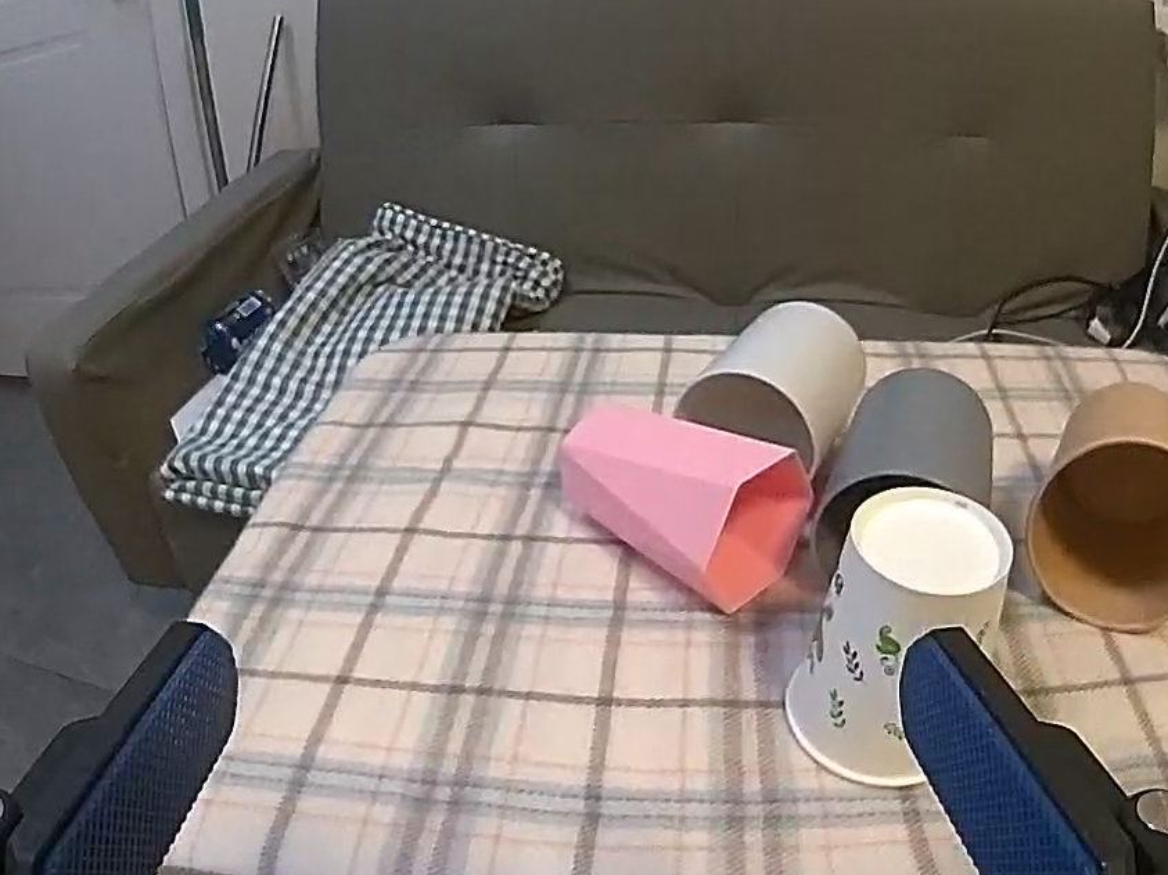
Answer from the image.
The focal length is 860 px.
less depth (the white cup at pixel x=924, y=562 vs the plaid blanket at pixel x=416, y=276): The white cup.
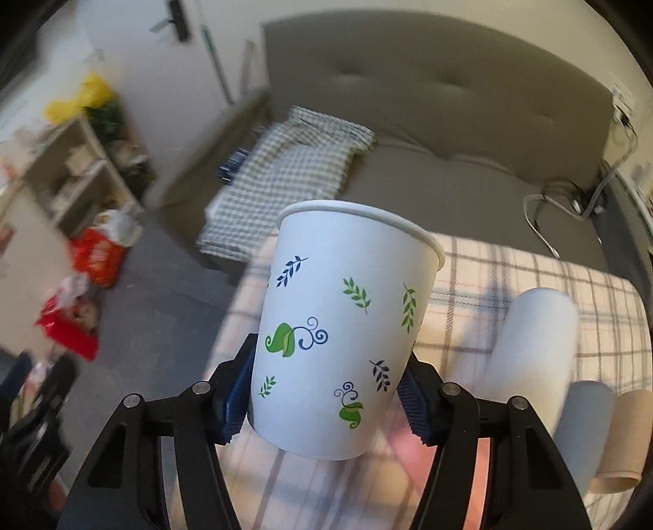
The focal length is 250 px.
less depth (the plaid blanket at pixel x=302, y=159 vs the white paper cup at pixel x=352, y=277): The white paper cup.
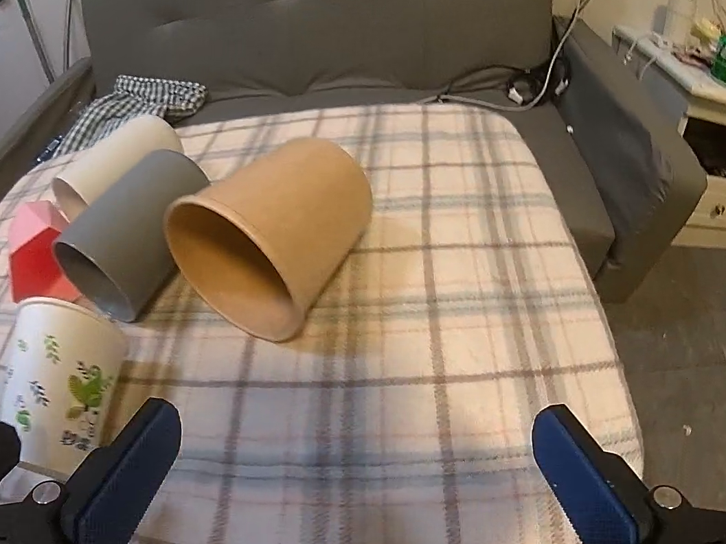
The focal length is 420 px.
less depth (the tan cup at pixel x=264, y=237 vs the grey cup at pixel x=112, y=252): The tan cup.
